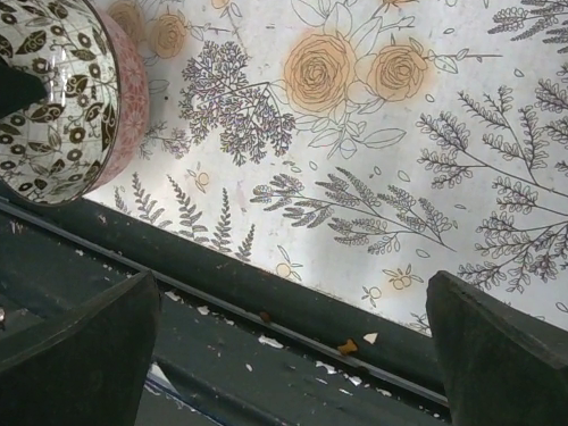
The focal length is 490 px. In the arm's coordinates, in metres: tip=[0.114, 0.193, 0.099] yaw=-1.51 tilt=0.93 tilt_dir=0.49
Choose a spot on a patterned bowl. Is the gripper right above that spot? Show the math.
Patterned bowl: pixel (64, 143)
Going straight down, the gripper lands at: (394, 250)
Gap right in the picture ≈ -0.204 m
Gap up in the picture ≈ 0.059 m
Picture right, in the arm's axes = (cos(yaw), sin(yaw)) = (cos(-1.51), sin(-1.51)) = (0.061, -0.998)
Picture up, in the arm's axes = (-sin(yaw), cos(yaw)) = (0.998, 0.061)
Move = gap right × picture right + gap up × picture up = -0.204 × (0.061, -0.998) + 0.059 × (0.998, 0.061) = (0.046, 0.207) m
Goal = tip + move = (0.114, 0.193) + (0.046, 0.207) = (0.160, 0.400) m
Distance to move = √(0.046² + 0.207²) = 0.212 m
Lined up (within 0.02 m)? 0.212 ≥ 0.02, so no
